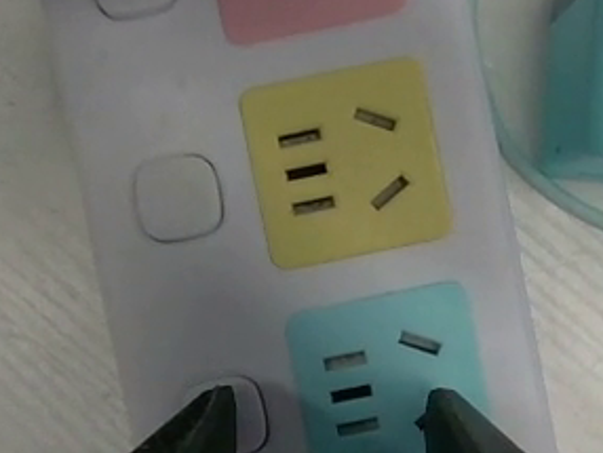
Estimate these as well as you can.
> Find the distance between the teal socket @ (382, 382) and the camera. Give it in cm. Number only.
15.0
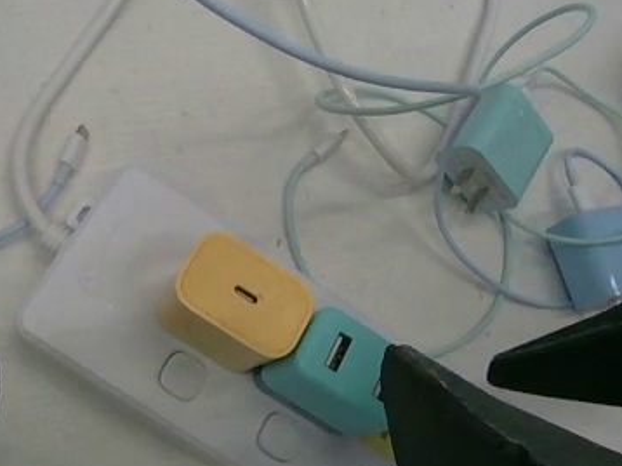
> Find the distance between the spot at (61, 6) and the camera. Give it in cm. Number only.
29.1
